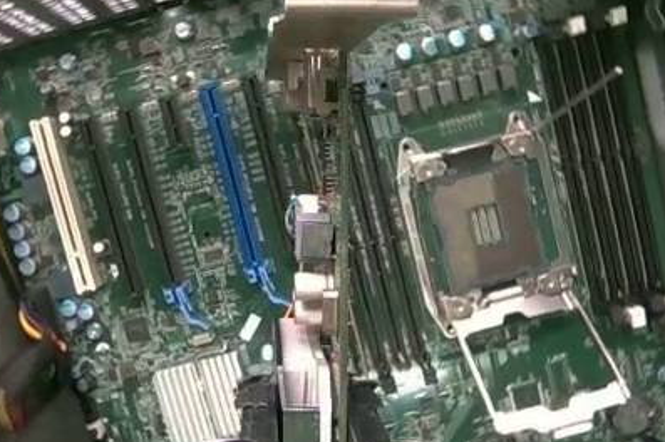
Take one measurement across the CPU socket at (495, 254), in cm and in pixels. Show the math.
Real size ~ 13.8 cm
Edges: (459, 147), (557, 436)
Size in pixels = sqrt((557 - 459)**2 + (436 - 147)**2) = 305 px
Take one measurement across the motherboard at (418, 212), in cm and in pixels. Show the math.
Real size ~ 30.6 cm
Edges: (58, 317), (650, 146)
Size in pixels = sqrt((650 - 58)**2 + (317 - 146)**2) = 616 px
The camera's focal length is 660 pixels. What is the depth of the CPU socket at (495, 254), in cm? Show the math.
Depth = focal length * real size / size in pixels = 660 * 13.8 / 305 = 29.9 cm
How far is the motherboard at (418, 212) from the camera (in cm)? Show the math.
Depth = focal length * real size / size in pixels = 660 * 30.6 / 616 = 32.8 cm
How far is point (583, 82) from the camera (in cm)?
32.3
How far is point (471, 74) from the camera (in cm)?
32.3
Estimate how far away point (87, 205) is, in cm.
32.6
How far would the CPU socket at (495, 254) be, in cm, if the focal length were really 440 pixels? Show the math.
Depth = focal length * real size / size in pixels = 440 * 13.8 / 305 = 19.9 cm
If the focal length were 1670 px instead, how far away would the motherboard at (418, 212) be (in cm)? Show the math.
Depth = focal length * real size / size in pixels = 1670 * 30.6 / 616 = 83.0 cm
